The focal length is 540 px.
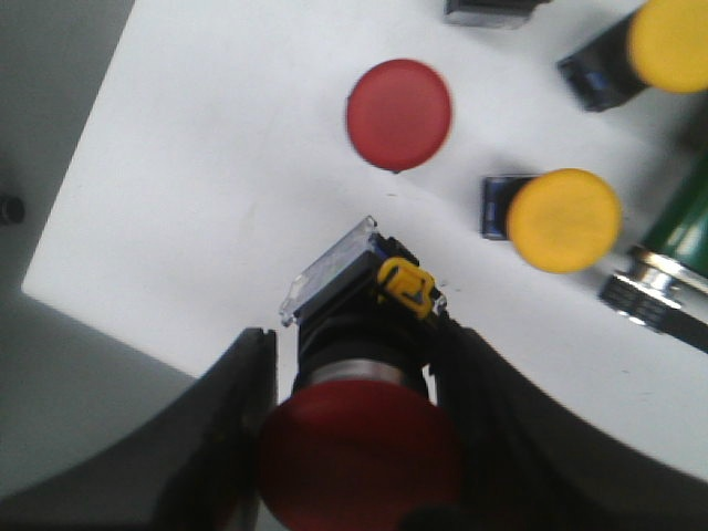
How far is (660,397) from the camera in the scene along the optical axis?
0.28 m

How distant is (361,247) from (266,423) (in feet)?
0.20

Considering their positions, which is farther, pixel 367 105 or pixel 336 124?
pixel 336 124

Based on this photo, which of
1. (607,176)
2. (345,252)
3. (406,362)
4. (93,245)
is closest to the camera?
(406,362)

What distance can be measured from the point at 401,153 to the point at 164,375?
18.9 cm

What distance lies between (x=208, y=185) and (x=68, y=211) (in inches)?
2.99

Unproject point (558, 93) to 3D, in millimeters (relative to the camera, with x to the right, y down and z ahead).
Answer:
(96, -70, 259)

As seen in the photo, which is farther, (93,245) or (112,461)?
(93,245)

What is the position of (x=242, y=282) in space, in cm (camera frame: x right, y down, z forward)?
(-5.9, 2.2, 28.5)

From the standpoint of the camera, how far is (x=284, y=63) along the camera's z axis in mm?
265

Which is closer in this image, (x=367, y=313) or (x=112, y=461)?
(x=112, y=461)

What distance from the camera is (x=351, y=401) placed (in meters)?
0.10

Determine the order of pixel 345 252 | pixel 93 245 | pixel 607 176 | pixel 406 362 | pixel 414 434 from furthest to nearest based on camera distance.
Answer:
pixel 93 245 → pixel 607 176 → pixel 345 252 → pixel 406 362 → pixel 414 434

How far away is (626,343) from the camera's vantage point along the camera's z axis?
0.903ft

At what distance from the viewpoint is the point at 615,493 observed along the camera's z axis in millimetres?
61

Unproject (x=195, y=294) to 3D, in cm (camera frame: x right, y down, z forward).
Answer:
(-8.5, 2.8, 28.8)

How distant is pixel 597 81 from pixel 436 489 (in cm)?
18.9

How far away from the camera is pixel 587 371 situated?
0.28 meters

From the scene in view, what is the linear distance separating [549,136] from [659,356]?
0.12 m

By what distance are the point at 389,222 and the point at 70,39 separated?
0.18m

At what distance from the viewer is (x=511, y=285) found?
0.28 meters

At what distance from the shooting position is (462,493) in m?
0.10

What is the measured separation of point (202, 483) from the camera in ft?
0.23
